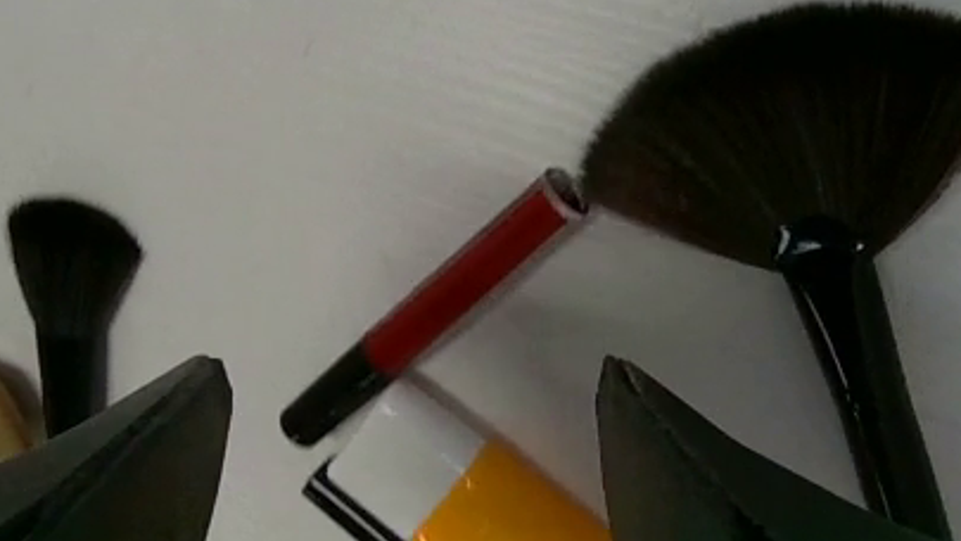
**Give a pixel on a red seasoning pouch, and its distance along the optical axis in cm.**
Not in view

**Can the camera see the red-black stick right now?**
Yes

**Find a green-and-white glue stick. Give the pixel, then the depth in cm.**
No green-and-white glue stick in view

